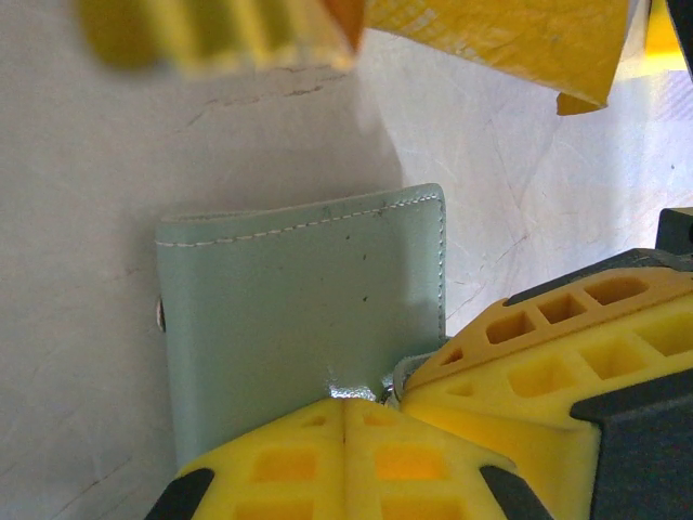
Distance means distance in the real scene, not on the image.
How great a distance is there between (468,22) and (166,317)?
0.07 metres

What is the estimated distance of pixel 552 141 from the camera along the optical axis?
0.18 m

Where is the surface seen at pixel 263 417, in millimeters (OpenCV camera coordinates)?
(-14, 29, 78)

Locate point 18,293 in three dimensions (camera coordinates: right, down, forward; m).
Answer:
(-0.046, 0.005, 0.060)

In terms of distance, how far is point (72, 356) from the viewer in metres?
0.07

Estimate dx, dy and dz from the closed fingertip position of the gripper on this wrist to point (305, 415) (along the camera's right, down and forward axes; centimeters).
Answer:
(-0.7, -0.6, -1.2)

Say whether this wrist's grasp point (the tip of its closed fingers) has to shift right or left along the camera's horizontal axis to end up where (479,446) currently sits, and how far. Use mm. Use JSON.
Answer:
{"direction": "right", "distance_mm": 22}

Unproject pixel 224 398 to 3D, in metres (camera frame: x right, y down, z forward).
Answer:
(-0.020, 0.023, 0.072)

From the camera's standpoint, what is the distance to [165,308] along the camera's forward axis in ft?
0.22

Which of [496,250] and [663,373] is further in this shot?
[496,250]

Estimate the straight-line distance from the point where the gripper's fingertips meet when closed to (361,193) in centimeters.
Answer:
5.4

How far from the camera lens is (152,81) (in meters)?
0.07

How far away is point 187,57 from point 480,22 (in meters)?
0.05

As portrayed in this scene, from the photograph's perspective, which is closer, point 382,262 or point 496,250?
point 382,262

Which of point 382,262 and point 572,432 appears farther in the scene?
point 382,262

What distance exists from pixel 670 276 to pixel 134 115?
106 mm

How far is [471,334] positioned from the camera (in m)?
0.10

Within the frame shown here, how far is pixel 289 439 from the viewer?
7.2 centimetres

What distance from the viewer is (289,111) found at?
88 millimetres

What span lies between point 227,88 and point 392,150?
0.05 meters

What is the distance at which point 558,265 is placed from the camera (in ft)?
0.70

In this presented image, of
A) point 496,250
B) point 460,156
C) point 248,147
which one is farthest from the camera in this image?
point 496,250

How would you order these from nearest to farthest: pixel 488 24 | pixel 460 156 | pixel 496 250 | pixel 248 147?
pixel 488 24
pixel 248 147
pixel 460 156
pixel 496 250

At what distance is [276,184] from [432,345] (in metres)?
0.06

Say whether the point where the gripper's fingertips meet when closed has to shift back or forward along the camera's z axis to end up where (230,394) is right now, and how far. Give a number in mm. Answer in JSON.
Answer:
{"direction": "back", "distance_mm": 20}

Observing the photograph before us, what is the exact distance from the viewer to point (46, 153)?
6.0 cm
